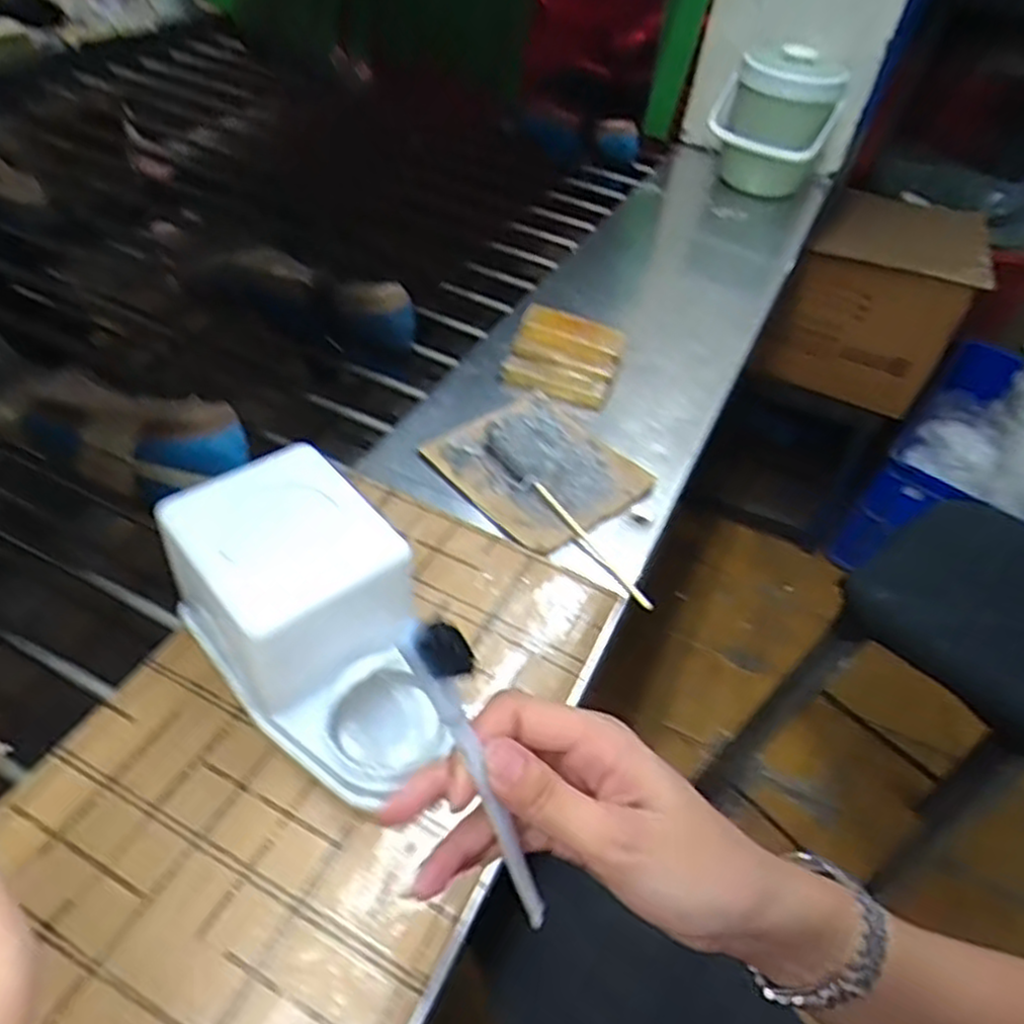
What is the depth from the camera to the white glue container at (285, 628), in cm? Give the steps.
Edges: (218, 476), (425, 765)
True size across the line of sight ≈ 19.8 cm
Size in pixels = √((425 - 218)² + (765 - 476)²) = 355 px
Focal length ≈ 750 px
Distance = focal length · true size / size in pixels = 750 · 19.8 / 355 = 41.8 cm
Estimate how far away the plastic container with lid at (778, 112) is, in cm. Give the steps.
Edges: (811, 47), (734, 189)
True size across the line of sight ≈ 22.1 cm
Size in pixels = √((811 - 734)² + (189 - 47)²) = 162 px
Distance = focal length · true size / size in pixels = 750 · 22.1 / 162 = 102.3 cm
